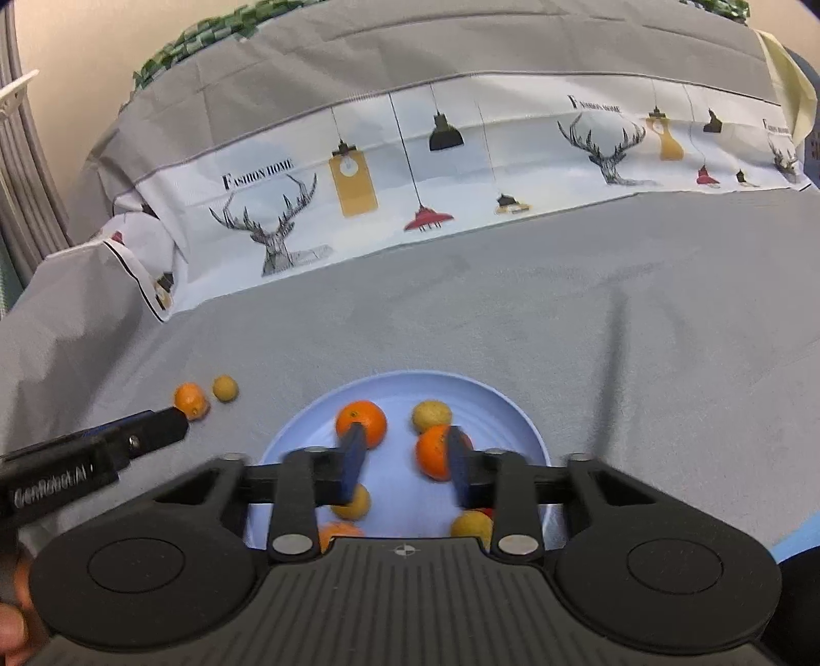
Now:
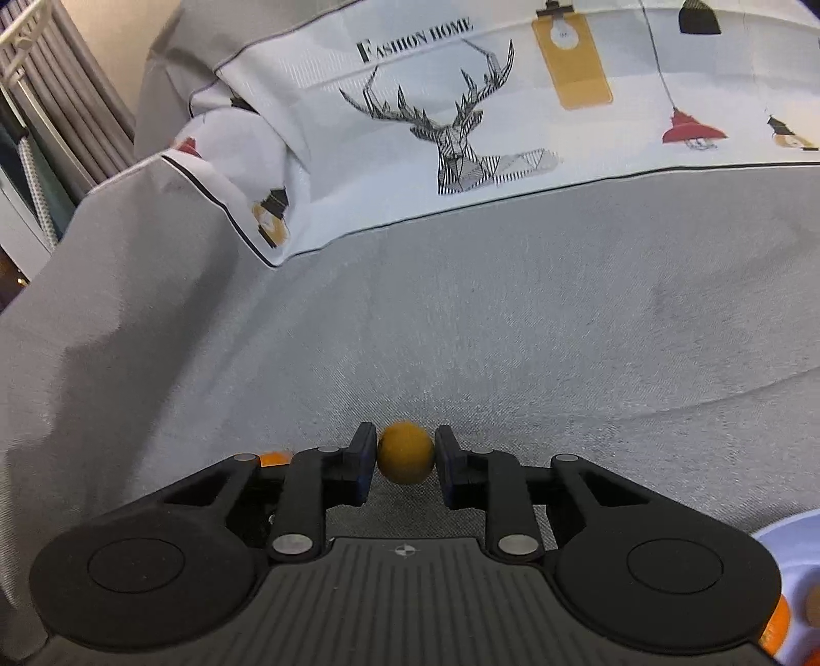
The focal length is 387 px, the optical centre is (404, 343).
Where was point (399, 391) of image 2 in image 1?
[225, 367]
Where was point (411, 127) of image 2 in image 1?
[251, 234]
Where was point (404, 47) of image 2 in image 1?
[250, 180]
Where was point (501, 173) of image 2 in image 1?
[299, 262]
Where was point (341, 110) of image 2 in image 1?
[209, 222]
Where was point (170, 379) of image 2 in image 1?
[104, 375]
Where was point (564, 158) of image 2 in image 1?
[337, 249]
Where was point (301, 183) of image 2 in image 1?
[182, 269]
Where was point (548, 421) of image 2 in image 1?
[287, 368]
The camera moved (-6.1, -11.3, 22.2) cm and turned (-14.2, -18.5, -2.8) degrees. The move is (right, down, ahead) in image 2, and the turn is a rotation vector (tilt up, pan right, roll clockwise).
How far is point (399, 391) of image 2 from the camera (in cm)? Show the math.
Match in image 1: (225, 367)
Lens distortion: too large to triangulate
Estimated depth ~ 22.0 cm
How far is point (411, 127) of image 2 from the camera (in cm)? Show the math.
Match in image 1: (251, 234)
Lens distortion: too large to triangulate
Estimated depth ~ 37.1 cm
